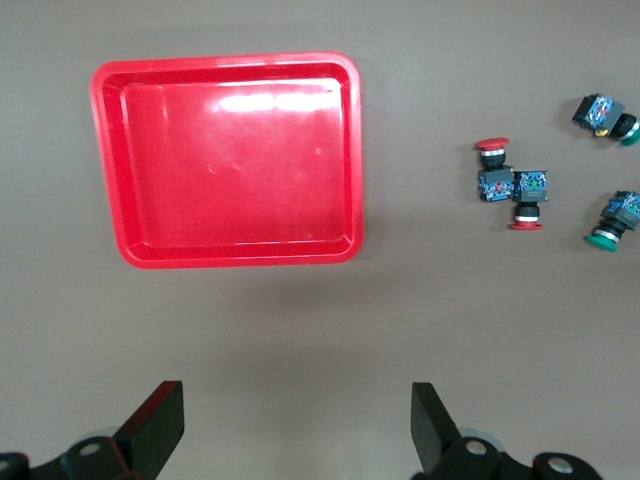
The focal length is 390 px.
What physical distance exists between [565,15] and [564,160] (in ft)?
0.577

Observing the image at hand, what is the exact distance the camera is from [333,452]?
0.628 metres

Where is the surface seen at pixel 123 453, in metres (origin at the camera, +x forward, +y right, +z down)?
(0.110, -0.057, 0.060)

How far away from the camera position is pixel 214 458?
2.079ft

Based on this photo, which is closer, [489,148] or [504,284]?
[489,148]

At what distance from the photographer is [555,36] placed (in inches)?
18.82

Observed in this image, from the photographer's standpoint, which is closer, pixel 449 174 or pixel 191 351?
pixel 449 174

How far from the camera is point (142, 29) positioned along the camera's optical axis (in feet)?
1.578

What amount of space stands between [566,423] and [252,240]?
569 millimetres

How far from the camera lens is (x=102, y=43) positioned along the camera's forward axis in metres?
0.485

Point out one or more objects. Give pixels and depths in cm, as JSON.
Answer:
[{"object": "red buttons", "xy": [495, 170], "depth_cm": 49.2}, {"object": "red tray", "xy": [226, 63], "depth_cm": 46.2}]

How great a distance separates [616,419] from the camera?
0.606 meters

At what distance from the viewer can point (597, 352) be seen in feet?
1.901

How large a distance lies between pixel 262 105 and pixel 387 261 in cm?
26.9

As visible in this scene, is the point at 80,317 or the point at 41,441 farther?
the point at 41,441

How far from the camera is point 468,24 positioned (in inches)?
18.72

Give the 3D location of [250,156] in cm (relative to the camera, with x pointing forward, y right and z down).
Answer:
(51.5, -9.6, -11.7)

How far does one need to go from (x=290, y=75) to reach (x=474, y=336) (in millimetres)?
449
